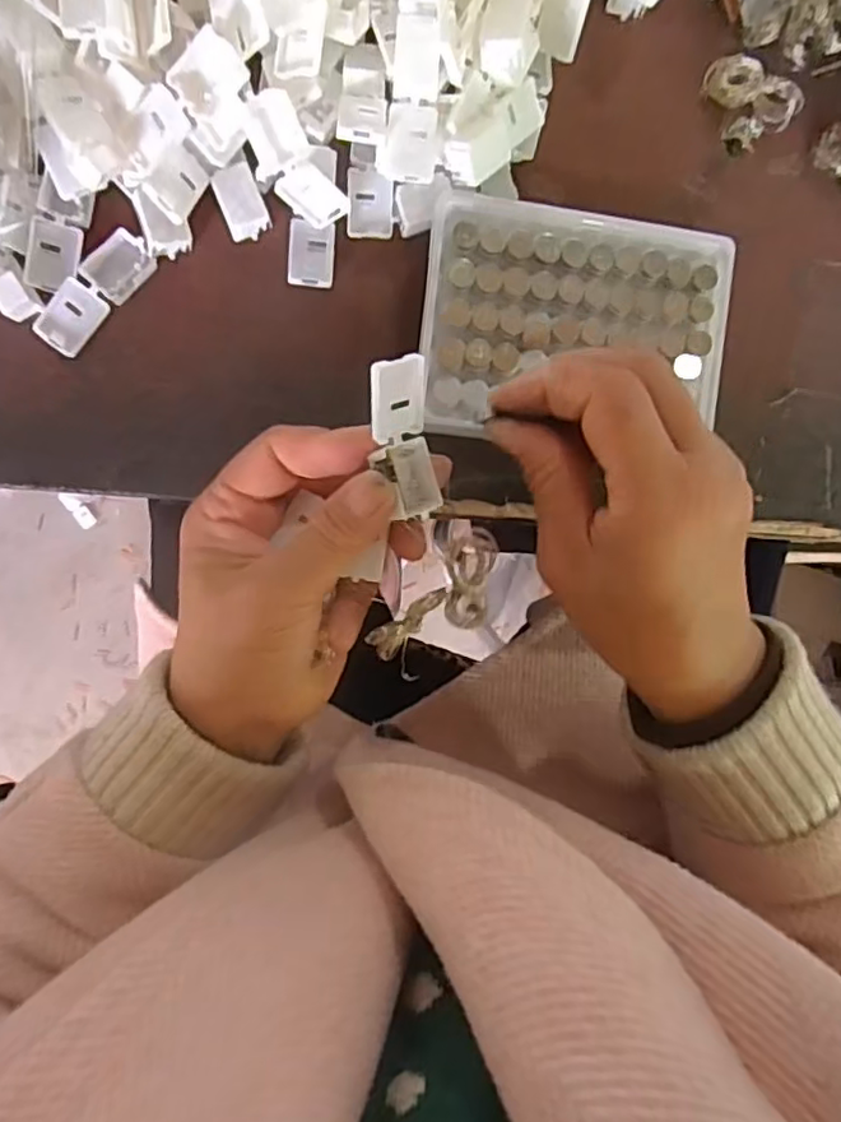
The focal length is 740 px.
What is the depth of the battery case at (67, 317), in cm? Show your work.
Endpoints: (93, 288), (49, 347)
Real span ≈ 3.0 cm
Apparent span = √((93 − 49)² + (347 − 288)²) = 74 px
Distance = focal length × real span ÷ apparent span = 740 × 3.0 ÷ 74 = 30.0 cm
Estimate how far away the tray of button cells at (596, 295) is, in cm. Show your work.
Endpoints: (422, 315), (728, 315)
Real span ≈ 12.9 cm
Apparent span = 728 − 422 = 306 px
Distance = focal length × real span ÷ apparent span = 740 × 12.9 ÷ 306 = 31.2 cm
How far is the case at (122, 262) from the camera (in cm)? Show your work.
Endpoints: (93, 288), (142, 238)
Real span ≈ 2.9 cm
Apparent span = √((142 − 93)² + (288 − 238)²) = 70 px
Distance = focal length × real span ÷ apparent span = 740 × 2.9 ÷ 70 = 30.7 cm
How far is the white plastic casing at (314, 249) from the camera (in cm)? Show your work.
Endpoints: (303, 220), (303, 288)
Real span ≈ 2.9 cm
Apparent span = 288 − 220 = 68 px
Distance = focal length × real span ÷ apparent span = 740 × 2.9 ÷ 68 = 31.6 cm
